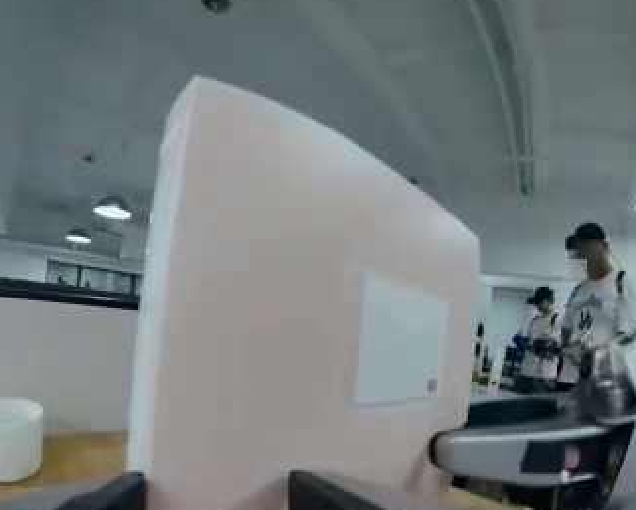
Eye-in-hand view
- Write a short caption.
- A pale pink box-like object held up close to a gripper in a large indoor room.
- Find the depth of the point near (277, 360).
- 94 mm
- If I'm looking through this camera, how far away is the spot at (322, 68)?
- 3027 mm
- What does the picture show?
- A pale pink, box-like object with a white label stands upright between dark gripper tips, with a robotic arm or gripper at the right and two people in caps in the background of an indoor space.
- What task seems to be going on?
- A gripper seems to be grasping or handling a pale pink box-like object.
